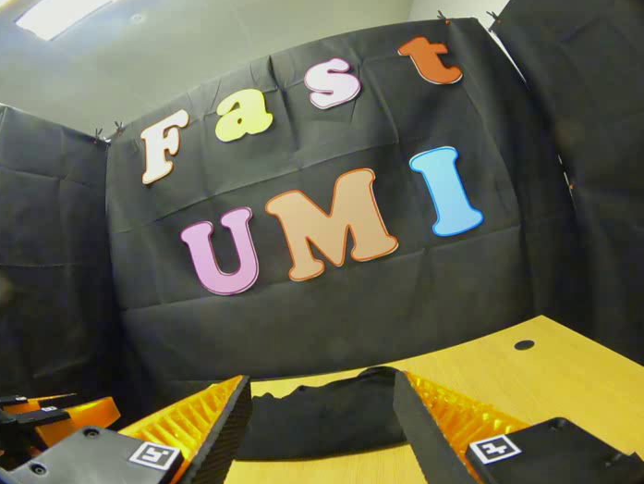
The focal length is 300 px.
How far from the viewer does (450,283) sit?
0.86 metres

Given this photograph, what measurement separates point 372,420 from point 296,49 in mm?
1387

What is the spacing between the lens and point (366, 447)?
1.271 ft

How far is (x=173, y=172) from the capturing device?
1.08 m

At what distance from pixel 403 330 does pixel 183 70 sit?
68.38 inches

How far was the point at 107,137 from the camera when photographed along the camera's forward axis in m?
1.28

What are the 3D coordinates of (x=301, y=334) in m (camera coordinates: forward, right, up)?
(0.942, -0.064, -0.336)

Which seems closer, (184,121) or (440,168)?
(440,168)

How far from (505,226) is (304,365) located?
2.714 ft

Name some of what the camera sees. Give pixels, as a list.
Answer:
- table [560,370]

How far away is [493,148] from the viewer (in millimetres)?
855

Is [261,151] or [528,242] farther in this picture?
[261,151]

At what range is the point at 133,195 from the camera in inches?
44.29

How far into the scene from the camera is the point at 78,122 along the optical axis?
1.32 metres

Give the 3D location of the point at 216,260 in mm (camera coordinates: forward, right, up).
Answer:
(1017, -366, -67)

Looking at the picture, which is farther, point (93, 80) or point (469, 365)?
point (93, 80)

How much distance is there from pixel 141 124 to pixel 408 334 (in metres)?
1.50

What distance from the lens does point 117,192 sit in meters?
1.15
